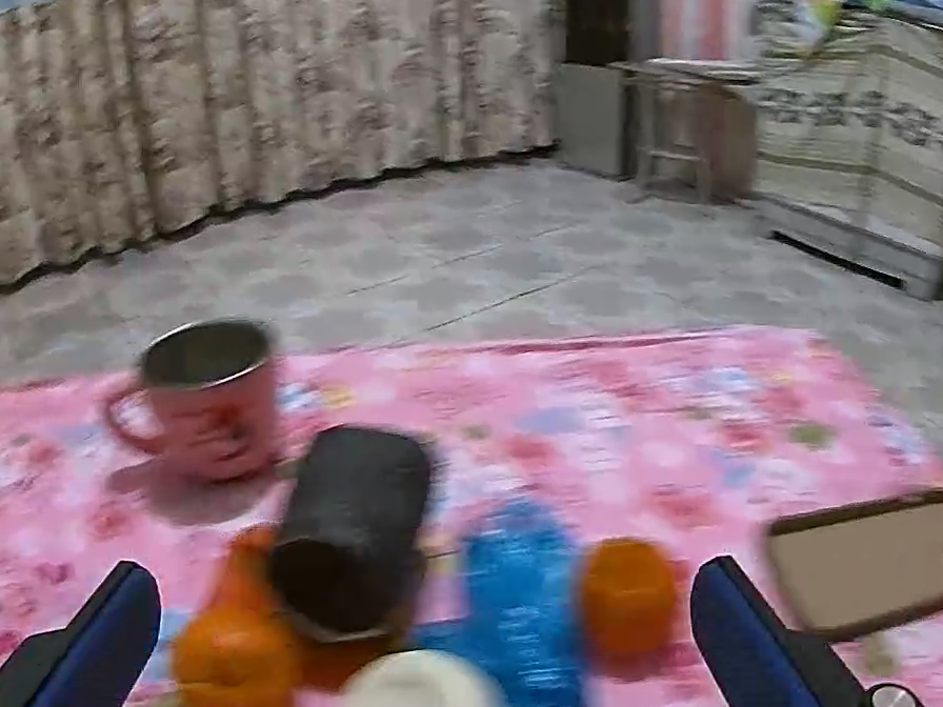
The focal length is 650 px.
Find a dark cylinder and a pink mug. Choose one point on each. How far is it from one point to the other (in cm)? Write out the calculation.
Dark cylinder: pixel (353, 543), depth: about 22.2 cm
Pink mug: pixel (205, 401), depth: about 30.8 cm
Difference in the image plane: about 9.4 cm
Depth difference = 30.8 - 22.2 = 8.6 cm
Distance = sqrt(difference in the image plane^2 + depth difference^2) = sqrt(9.4^2 + 8.6^2) = 12.7 cm
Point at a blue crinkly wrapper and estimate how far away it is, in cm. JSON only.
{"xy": [526, 643], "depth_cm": 21.9}
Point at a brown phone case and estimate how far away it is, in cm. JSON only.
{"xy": [884, 574], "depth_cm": 25.3}
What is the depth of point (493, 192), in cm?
249.4
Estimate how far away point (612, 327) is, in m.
1.491
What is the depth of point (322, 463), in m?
0.260
